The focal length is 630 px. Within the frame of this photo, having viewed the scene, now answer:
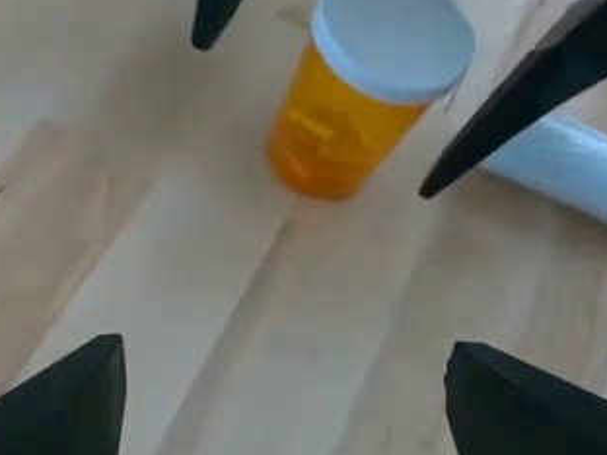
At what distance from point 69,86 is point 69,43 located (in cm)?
1.8

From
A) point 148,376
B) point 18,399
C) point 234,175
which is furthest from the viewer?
point 234,175

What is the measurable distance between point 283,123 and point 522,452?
0.138 meters

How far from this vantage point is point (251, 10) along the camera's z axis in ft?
0.809

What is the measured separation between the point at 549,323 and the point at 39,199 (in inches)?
6.92

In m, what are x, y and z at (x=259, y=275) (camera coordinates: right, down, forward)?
(-0.014, 0.015, 0.200)

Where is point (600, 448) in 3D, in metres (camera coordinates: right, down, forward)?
(0.032, 0.024, 0.071)

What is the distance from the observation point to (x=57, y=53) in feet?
0.692

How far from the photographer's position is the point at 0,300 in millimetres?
170

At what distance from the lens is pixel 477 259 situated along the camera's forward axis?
22.9 cm

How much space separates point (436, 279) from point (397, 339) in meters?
0.028

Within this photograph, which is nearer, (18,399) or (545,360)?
(18,399)

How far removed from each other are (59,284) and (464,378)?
12.4 cm

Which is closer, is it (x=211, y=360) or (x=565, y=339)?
(x=211, y=360)

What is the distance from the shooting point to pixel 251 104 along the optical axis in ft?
0.747

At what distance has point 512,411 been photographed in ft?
0.285

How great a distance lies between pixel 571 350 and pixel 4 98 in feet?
0.684

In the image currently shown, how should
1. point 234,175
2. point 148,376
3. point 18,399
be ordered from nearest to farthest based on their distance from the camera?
point 18,399
point 148,376
point 234,175

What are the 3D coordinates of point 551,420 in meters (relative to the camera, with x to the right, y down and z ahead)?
(0.030, 0.024, 0.079)

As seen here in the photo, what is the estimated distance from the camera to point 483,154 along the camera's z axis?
18.5 cm

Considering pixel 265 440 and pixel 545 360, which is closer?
pixel 265 440

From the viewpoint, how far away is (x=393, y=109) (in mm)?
171

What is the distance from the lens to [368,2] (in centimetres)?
17.3
